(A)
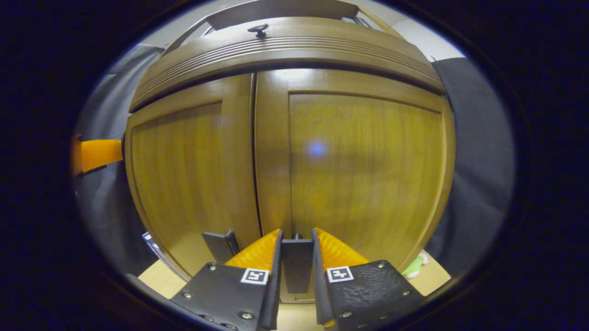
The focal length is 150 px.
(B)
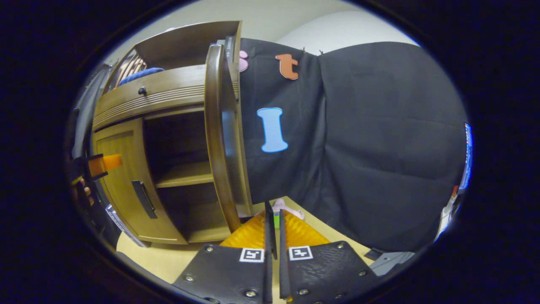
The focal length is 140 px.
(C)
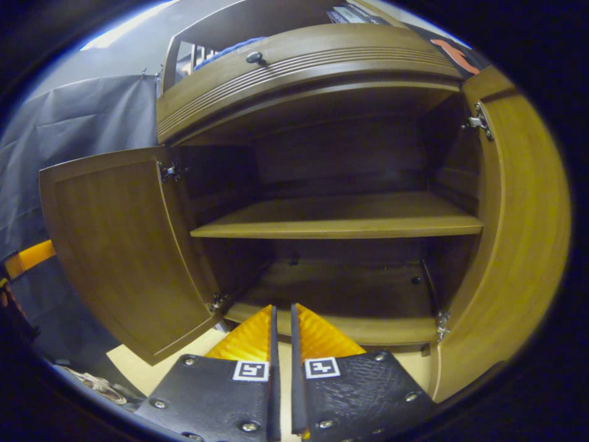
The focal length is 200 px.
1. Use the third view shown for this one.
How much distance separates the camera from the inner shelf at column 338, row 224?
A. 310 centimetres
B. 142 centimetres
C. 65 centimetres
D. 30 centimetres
D. 30 centimetres
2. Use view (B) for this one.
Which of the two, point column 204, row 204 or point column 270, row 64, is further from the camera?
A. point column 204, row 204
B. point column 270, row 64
B. point column 270, row 64
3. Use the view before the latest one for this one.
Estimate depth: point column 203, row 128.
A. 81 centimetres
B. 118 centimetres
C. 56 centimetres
C. 56 centimetres
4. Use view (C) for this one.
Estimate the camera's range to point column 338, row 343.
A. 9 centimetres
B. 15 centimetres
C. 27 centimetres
A. 9 centimetres
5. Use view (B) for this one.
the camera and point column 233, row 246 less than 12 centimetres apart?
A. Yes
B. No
A. Yes
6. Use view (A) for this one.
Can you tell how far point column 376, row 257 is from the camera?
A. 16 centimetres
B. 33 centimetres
A. 16 centimetres
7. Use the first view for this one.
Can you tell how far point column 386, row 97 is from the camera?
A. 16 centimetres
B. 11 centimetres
B. 11 centimetres
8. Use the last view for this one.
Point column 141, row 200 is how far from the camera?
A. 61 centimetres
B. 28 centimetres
B. 28 centimetres
